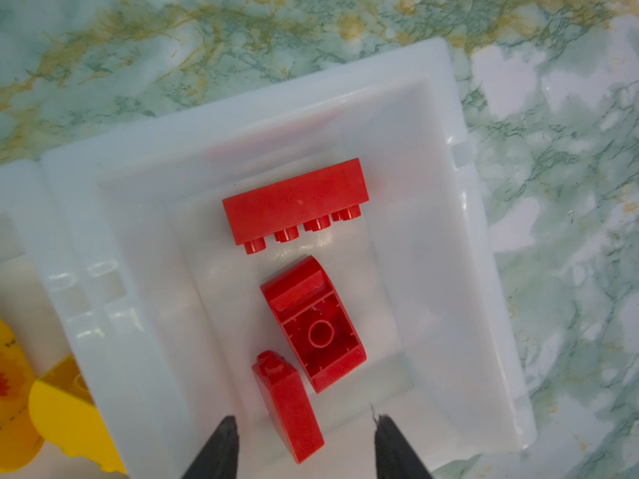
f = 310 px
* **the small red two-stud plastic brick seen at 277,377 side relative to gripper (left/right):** left
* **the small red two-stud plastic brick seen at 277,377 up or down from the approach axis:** down
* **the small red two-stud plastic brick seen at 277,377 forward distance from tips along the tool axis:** 4.6cm
